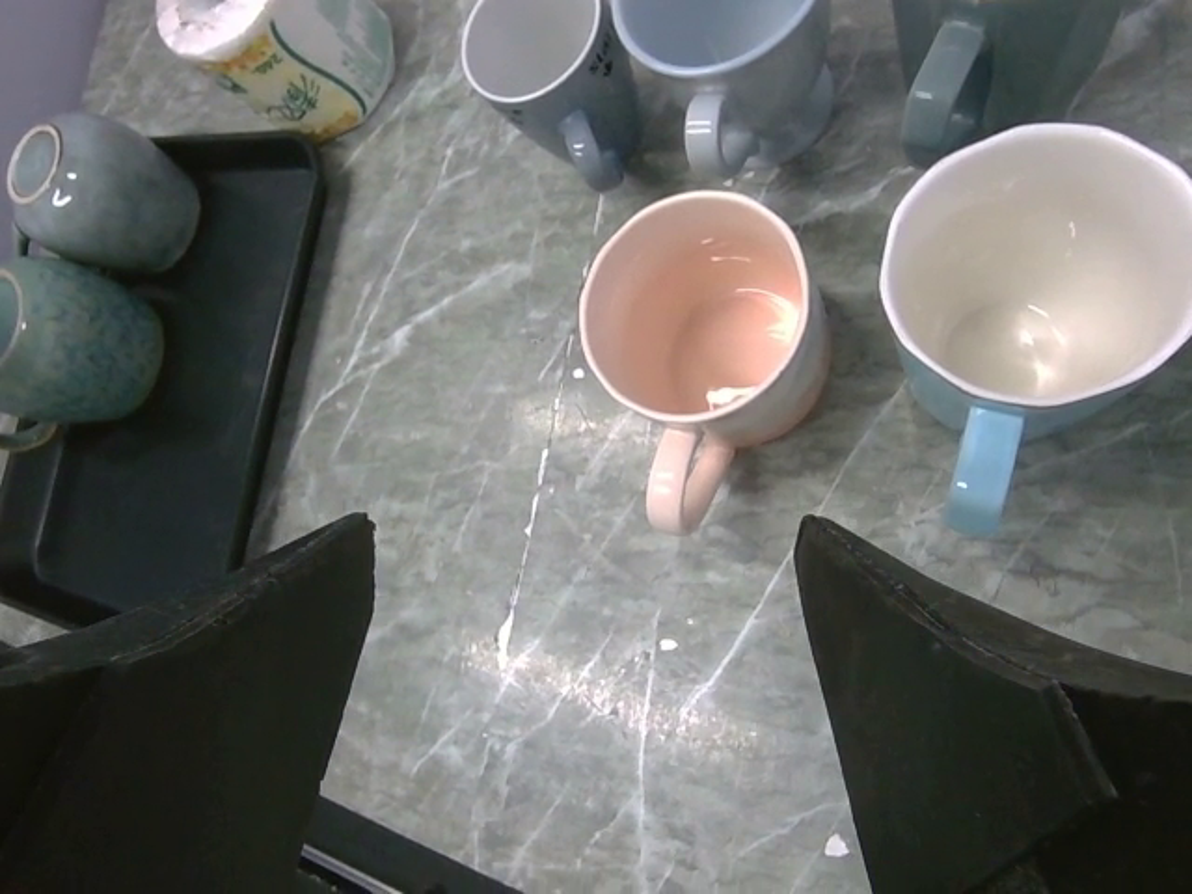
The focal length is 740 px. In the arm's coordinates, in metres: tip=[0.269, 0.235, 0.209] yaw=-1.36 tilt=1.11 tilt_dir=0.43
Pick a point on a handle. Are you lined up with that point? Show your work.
Handle: at (680, 488)
Spot straight below the gripper: (785, 561)
Gap right in the image ~ -0.021 m
Gap up in the image ~ 0.024 m
Image right, in the arm's axes = (cos(yaw), sin(yaw)) = (cos(-1.36), sin(-1.36)) = (0.209, -0.978)
Image up, in the arm's axes = (-sin(yaw), cos(yaw)) = (0.978, 0.209)
Move = gap right * image right + gap up * image up = -0.021 * (0.209, -0.978) + 0.024 * (0.978, 0.209) = (0.019, 0.026) m
Goal = tip + move = (0.269, 0.235) + (0.019, 0.026) = (0.288, 0.261) m
Length of the move = sqrt(0.019**2 + 0.026**2) = 0.032 m
Lined up (within 0.02 m)? 0.032 >= 0.02, so no
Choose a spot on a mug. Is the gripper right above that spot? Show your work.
Mug: at (701, 308)
Spot straight below the gripper: (785, 561)
Gap right in the image ~ -0.032 m
Gap up in the image ~ 0.118 m
Image right, in the arm's axes = (cos(yaw), sin(yaw)) = (cos(-1.36), sin(-1.36)) = (0.209, -0.978)
Image up, in the arm's axes = (-sin(yaw), cos(yaw)) = (0.978, 0.209)
Move = gap right * image right + gap up * image up = -0.032 * (0.209, -0.978) + 0.118 * (0.978, 0.209) = (0.109, 0.056) m
Goal = tip + move = (0.269, 0.235) + (0.109, 0.056) = (0.378, 0.291) m
Length of the move = sqrt(0.109**2 + 0.056**2) = 0.123 m
Lined up (within 0.02 m)? 0.123 >= 0.02, so no
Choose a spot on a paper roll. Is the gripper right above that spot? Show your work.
Paper roll: at (308, 64)
Spot straight below the gripper: (785, 561)
Gap right in the image ~ -0.246 m
Gap up in the image ~ 0.283 m
Image right, in the arm's axes = (cos(yaw), sin(yaw)) = (cos(-1.36), sin(-1.36)) = (0.209, -0.978)
Image up, in the arm's axes = (-sin(yaw), cos(yaw)) = (0.978, 0.209)
Move = gap right * image right + gap up * image up = -0.246 * (0.209, -0.978) + 0.283 * (0.978, 0.209) = (0.225, 0.300) m
Goal = tip + move = (0.269, 0.235) + (0.225, 0.300) = (0.494, 0.535) m
Length of the move = sqrt(0.225**2 + 0.300**2) = 0.375 m
Lined up (within 0.02 m)? 0.375 >= 0.02, so no
